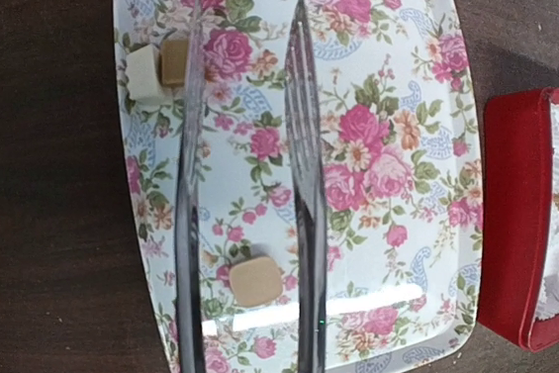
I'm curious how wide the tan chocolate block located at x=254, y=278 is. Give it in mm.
27 mm
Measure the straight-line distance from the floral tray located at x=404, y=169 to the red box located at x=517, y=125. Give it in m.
0.091 m
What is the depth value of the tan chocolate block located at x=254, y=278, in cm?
17.7 cm
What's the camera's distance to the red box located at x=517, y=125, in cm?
16.5 cm
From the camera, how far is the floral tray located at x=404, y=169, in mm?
189 mm
